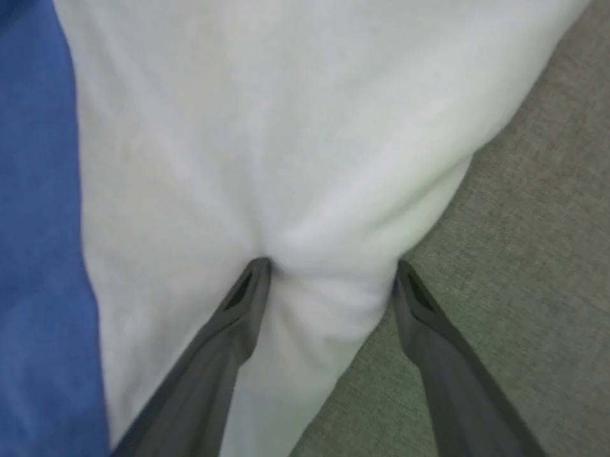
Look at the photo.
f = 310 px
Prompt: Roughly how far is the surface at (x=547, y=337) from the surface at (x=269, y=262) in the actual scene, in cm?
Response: 9.4 centimeters

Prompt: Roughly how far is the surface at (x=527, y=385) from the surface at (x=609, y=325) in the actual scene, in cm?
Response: 3.4 centimeters

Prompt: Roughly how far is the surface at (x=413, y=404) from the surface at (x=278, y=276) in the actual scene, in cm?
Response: 6.1 centimeters

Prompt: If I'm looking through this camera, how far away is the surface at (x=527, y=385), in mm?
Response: 96 millimeters

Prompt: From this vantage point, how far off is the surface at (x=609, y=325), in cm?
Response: 9.4 centimeters

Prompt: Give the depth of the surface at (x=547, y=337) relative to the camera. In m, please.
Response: 0.095 meters

